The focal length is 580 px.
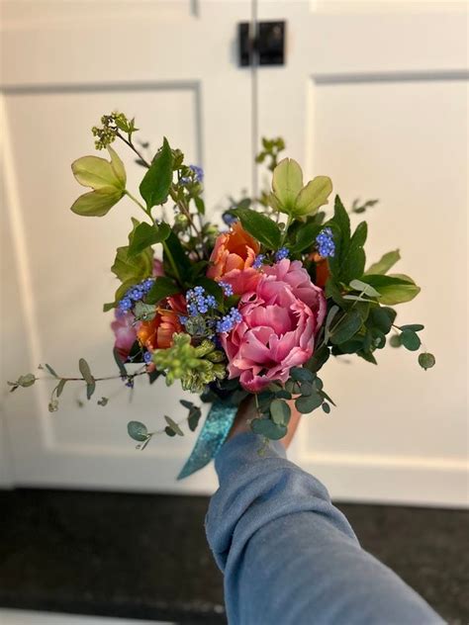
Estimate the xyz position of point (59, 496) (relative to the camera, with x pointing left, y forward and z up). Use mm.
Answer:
(347, 1145, -367)

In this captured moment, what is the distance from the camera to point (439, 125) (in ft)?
2.74

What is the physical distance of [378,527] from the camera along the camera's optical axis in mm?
1025

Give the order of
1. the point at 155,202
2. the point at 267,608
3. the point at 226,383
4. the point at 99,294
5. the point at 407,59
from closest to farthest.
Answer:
the point at 267,608
the point at 155,202
the point at 226,383
the point at 407,59
the point at 99,294

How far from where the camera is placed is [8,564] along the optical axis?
3.29ft

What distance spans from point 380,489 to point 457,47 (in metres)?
0.73

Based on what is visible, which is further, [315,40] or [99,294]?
[99,294]

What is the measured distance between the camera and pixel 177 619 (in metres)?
0.93

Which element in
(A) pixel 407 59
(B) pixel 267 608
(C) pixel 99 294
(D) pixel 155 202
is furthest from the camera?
(C) pixel 99 294

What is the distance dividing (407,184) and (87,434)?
28.3 inches

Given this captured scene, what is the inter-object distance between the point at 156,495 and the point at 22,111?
736 millimetres

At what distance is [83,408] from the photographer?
106 centimetres

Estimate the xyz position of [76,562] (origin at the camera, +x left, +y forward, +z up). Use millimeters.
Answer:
(274, 1000, -434)

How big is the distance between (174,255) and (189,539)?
0.65m

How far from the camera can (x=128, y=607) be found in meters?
0.93

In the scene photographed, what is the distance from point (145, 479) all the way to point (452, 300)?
2.13ft

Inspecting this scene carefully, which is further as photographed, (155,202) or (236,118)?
(236,118)

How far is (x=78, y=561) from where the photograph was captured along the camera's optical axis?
3.29 feet

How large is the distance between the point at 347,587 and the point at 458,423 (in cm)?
67

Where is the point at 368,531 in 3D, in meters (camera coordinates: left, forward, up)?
(-0.24, 1.02, -0.39)

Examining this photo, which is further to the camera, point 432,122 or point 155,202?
point 432,122

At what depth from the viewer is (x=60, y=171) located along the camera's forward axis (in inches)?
36.3

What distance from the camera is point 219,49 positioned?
0.84 m
